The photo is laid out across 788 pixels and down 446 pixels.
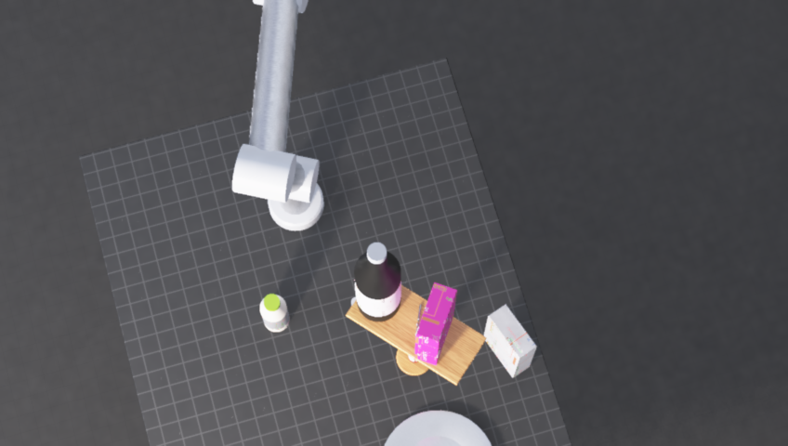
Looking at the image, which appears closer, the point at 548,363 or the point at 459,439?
the point at 459,439

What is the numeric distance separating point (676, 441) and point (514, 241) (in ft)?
1.981

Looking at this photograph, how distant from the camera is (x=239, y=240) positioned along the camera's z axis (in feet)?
10.100

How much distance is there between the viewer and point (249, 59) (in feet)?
13.128

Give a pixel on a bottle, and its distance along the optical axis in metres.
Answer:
(274, 312), 2.923 metres

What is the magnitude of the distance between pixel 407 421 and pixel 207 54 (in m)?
1.394

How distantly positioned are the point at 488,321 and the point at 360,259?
1.261 ft

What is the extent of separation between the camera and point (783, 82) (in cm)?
398.1

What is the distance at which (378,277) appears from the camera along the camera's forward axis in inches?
100.95

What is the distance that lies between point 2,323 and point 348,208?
44.22 inches

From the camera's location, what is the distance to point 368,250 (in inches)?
98.40

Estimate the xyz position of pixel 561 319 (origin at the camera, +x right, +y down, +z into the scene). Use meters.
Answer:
(0.395, 0.226, 3.803)

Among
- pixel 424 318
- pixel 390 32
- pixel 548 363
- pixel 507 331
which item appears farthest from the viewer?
pixel 390 32

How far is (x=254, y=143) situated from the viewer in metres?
2.615

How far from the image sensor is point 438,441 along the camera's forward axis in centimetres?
295.9

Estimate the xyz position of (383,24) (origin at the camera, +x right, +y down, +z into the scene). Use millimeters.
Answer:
(-27, -495, 4029)

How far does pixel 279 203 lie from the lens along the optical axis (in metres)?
3.064

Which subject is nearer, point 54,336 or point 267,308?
point 267,308
